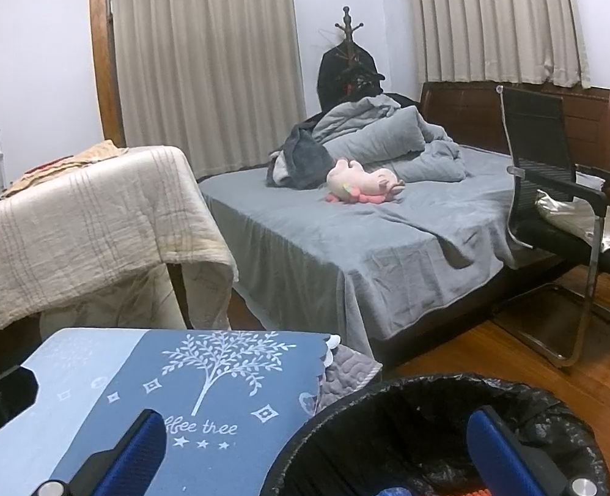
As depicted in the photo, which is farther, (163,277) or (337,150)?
(163,277)

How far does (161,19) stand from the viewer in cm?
228.9

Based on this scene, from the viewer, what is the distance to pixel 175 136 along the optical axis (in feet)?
8.631

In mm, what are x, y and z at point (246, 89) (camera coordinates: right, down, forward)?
(-470, -1279, 2803)

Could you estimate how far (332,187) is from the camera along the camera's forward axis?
1.467 meters

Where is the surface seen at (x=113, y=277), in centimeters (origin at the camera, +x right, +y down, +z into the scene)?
(-45.7, 5.7, 81.6)

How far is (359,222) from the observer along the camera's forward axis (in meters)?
1.161

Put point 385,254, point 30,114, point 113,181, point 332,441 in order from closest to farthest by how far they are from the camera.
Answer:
point 332,441, point 113,181, point 385,254, point 30,114

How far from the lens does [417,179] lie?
171.6cm

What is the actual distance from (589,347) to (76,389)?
160.6 centimetres

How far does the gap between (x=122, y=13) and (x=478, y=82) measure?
2.713m

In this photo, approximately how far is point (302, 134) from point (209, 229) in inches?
50.31

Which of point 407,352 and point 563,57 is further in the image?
point 563,57

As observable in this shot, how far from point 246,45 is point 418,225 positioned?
2.351 metres

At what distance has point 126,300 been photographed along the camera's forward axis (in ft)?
6.244

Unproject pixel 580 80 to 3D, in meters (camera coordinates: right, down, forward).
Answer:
(1.756, -1.185, 1.790)

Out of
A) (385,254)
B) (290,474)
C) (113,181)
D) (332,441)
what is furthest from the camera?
(385,254)

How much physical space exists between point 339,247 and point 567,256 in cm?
76.0

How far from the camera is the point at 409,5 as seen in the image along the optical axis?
9.363 feet

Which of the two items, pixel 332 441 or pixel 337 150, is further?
pixel 337 150

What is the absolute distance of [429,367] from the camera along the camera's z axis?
1168 millimetres

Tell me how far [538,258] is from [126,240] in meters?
1.523

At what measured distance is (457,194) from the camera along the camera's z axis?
1431 mm
